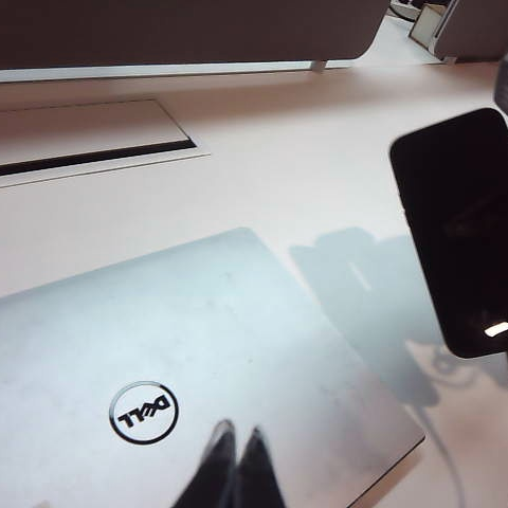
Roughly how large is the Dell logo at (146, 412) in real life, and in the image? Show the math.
Physical span ~ 4.0 cm
Edge pixels: (109, 412), (178, 412)
Span in the image = 178 - 109 = 69 px
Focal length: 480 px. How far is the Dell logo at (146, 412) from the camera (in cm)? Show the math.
Distance = focal length * physical span / span in the image = 480 * 4.0 / 69 = 27.8 cm
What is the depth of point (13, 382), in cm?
27.7
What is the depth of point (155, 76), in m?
0.61
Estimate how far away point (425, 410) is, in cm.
38.3
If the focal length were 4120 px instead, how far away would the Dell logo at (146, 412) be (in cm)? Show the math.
Distance = focal length * physical span / span in the image = 4120 * 4.0 / 69 = 238.8 cm
